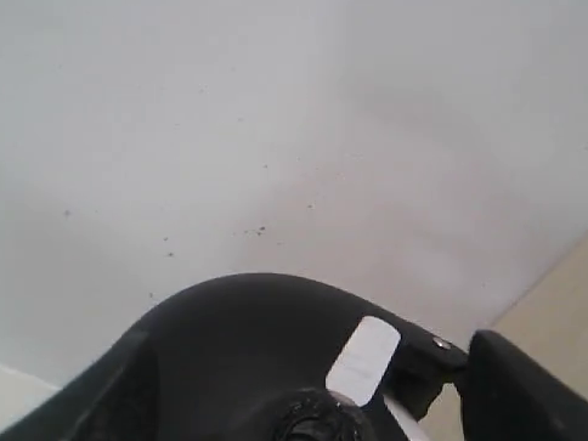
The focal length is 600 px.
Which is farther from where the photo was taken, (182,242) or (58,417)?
(182,242)

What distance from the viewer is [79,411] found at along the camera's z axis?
0.286ft

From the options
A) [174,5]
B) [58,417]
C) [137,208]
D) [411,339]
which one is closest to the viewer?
[58,417]

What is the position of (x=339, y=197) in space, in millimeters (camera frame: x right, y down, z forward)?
(51, -26, 661)

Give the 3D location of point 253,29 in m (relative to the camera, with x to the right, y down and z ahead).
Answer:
(-0.037, -0.176, 0.554)

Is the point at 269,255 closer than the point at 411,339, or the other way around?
the point at 411,339

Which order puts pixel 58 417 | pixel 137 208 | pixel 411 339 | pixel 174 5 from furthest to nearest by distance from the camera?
pixel 137 208 → pixel 174 5 → pixel 411 339 → pixel 58 417

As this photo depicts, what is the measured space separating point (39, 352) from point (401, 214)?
572 millimetres

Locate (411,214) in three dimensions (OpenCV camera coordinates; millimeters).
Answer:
(131, -7, 664)

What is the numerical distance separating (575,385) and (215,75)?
1.545 ft

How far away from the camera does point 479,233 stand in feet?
2.20

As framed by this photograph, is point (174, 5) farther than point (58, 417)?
Yes

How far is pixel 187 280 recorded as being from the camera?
2.515 feet

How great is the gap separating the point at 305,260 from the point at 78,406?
2.095 ft

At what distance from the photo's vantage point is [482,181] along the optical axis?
62.8 cm

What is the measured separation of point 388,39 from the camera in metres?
0.54

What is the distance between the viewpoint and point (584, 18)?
20.09 inches

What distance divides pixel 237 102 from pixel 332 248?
0.21 m

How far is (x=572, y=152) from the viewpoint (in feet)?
1.95

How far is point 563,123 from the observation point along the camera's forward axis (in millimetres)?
575

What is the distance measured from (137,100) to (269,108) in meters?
0.13

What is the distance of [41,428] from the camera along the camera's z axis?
0.272ft

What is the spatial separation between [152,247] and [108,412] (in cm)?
66.2
